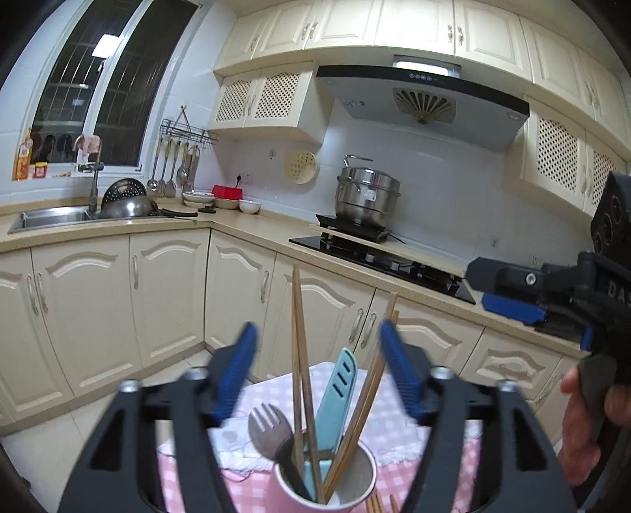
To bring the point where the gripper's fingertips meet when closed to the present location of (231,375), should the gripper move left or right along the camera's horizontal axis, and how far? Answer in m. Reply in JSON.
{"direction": "left", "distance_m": 0.032}

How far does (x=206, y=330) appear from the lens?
1.237 meters

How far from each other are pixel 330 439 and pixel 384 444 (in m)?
0.158

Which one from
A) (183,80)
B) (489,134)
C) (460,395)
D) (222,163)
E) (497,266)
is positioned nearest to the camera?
(460,395)

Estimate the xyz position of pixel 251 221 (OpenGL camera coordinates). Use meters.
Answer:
(-0.363, 0.236, -1.284)

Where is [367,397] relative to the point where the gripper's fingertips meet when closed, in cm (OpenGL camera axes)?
(4.0, -7.4, -4.4)

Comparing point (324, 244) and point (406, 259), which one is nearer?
point (406, 259)

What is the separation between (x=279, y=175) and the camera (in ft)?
5.035

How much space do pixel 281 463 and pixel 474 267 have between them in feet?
0.606

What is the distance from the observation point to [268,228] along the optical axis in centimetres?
117.1

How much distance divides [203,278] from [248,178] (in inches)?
33.92

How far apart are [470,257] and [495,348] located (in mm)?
623

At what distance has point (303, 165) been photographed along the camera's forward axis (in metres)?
1.417

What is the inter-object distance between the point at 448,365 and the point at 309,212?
3.756ft

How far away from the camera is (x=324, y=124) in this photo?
1.301 m

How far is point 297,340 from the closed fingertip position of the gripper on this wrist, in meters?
0.055

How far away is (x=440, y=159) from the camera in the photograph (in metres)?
1.100

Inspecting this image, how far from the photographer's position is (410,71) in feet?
2.146

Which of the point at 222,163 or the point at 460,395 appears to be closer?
the point at 460,395

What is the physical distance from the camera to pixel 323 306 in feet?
2.884

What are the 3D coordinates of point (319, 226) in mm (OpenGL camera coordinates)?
(7, 156, -1005)

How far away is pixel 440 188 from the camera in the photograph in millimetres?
1129

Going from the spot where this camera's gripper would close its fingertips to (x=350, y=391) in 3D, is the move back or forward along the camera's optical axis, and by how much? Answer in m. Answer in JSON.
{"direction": "forward", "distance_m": 0.049}

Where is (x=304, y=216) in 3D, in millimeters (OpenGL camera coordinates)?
(-83, 301, -1499)

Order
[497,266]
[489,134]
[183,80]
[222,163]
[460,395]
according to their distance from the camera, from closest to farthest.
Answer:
[460,395], [497,266], [489,134], [183,80], [222,163]

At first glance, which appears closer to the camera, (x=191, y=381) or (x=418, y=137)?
(x=191, y=381)

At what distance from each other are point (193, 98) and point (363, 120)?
1.110 m
